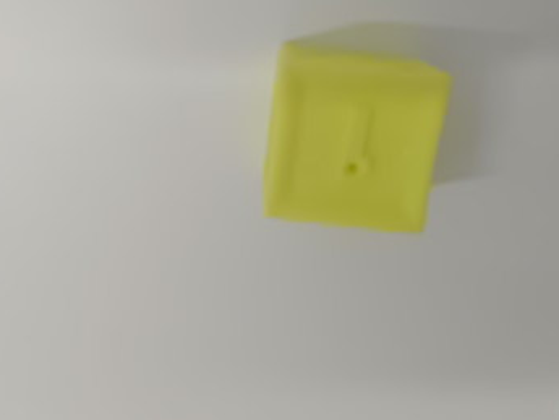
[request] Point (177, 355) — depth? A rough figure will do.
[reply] 35 centimetres.
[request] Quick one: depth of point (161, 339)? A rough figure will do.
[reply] 34 centimetres.
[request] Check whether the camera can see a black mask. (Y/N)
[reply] N.
